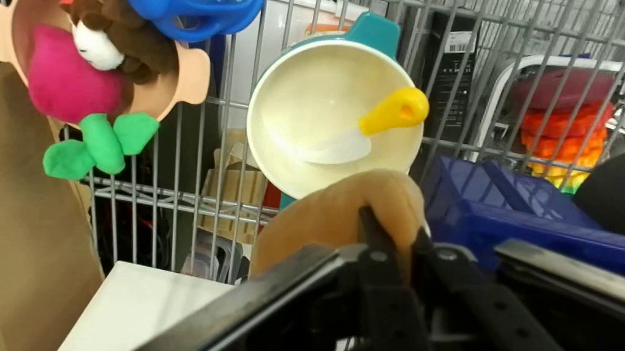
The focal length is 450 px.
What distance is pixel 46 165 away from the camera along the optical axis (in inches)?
11.31

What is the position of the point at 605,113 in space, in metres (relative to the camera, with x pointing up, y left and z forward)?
(0.101, -0.483, 0.743)

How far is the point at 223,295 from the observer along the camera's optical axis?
0.11 m

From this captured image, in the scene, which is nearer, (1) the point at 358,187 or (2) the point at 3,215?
(1) the point at 358,187

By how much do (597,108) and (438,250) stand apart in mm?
748

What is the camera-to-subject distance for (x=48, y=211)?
0.39 m

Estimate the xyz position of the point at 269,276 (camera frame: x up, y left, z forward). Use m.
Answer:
(-0.027, 0.011, 0.116)

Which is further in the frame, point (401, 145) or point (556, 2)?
point (556, 2)

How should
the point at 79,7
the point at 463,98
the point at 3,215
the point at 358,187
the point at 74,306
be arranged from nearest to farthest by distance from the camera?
1. the point at 358,187
2. the point at 79,7
3. the point at 3,215
4. the point at 74,306
5. the point at 463,98

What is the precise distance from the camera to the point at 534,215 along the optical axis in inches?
10.67

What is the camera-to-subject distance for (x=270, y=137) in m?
0.36

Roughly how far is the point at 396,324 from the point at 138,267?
0.42 meters

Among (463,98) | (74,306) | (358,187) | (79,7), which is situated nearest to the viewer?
(358,187)

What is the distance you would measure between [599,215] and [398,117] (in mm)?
186

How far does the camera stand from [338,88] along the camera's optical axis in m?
0.33

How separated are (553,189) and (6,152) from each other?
42.0 cm

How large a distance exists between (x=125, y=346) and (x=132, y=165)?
0.16m

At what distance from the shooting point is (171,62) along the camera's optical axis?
1.017 ft

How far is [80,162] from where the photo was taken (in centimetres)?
30.8

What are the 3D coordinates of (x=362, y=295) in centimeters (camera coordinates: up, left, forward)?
(-2.8, -1.2, 10.2)

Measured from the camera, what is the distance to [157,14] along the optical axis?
0.849 ft

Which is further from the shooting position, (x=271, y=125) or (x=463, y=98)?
(x=463, y=98)

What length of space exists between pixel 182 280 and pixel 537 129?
0.62 meters
